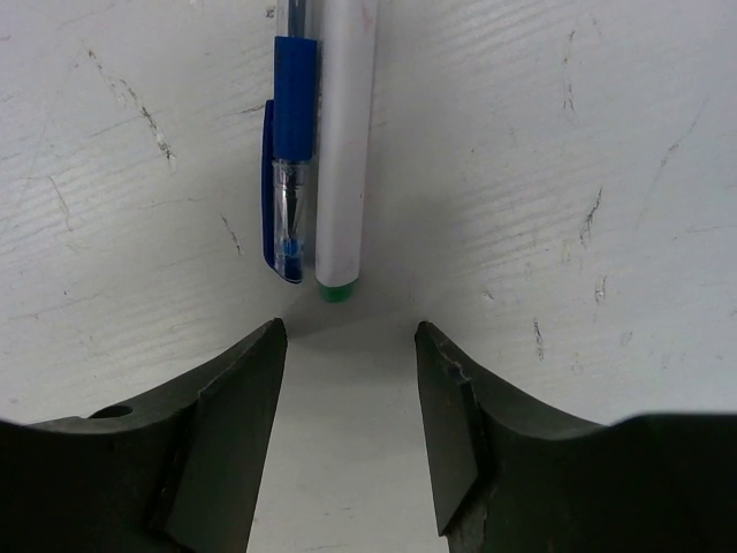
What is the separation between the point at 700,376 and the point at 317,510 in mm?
155

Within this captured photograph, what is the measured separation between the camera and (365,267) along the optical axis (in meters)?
0.142

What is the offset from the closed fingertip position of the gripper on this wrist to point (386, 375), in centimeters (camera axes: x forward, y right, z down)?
(0.9, 1.2, 1.6)

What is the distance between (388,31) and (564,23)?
4.4 cm

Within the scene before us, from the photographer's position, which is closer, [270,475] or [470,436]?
[470,436]

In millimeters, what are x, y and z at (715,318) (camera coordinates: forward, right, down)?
(144, 112, 11)

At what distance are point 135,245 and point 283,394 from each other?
0.071 metres

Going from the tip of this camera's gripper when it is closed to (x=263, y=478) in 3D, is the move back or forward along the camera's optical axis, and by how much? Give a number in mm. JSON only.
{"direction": "forward", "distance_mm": 34}

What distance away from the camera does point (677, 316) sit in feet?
0.473

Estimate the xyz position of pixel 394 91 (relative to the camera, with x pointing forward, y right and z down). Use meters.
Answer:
(0.120, 0.007, -0.051)

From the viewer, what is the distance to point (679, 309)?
14.3 centimetres

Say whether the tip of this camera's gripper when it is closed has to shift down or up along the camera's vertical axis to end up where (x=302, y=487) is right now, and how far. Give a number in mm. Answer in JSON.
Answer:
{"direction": "down", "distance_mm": 67}

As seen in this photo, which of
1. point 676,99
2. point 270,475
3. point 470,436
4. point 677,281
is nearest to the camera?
point 470,436

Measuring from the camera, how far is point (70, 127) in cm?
12.7

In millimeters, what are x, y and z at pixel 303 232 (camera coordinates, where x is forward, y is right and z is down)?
(133, -19, -15)

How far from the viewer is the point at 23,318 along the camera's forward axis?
155 mm

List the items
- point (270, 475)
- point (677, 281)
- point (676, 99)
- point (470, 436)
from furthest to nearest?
point (270, 475), point (677, 281), point (676, 99), point (470, 436)

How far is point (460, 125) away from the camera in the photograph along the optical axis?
0.402 ft

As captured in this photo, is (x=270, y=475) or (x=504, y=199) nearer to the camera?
(x=504, y=199)

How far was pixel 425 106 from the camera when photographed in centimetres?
12.1

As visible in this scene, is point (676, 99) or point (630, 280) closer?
point (676, 99)

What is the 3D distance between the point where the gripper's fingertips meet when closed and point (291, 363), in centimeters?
2.5

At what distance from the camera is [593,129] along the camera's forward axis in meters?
0.121

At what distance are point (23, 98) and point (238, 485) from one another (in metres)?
0.120

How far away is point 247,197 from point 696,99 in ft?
0.411

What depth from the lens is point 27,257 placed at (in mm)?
145
